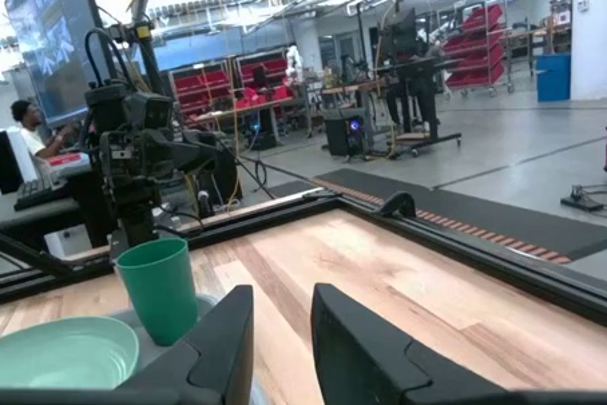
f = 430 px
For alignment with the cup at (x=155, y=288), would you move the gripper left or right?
With the gripper as reference, the cup at (x=155, y=288) sits to the left.

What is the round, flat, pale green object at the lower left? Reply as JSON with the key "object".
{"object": "plate"}

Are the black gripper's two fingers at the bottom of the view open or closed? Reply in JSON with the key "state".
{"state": "open"}

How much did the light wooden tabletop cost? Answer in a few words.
Can't tell from the photo.

